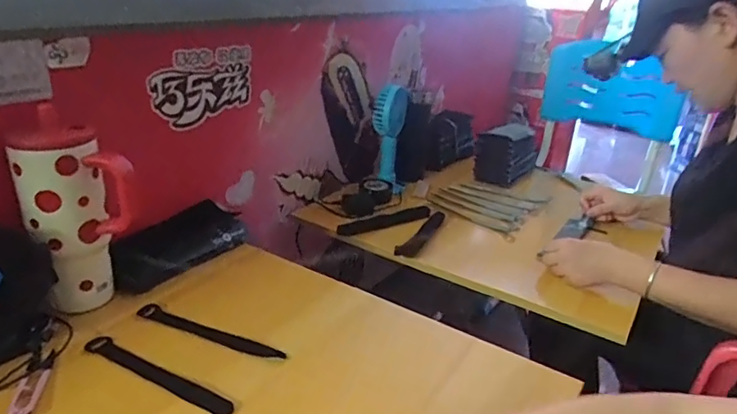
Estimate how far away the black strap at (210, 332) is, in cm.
59.7
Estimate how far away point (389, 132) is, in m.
1.027
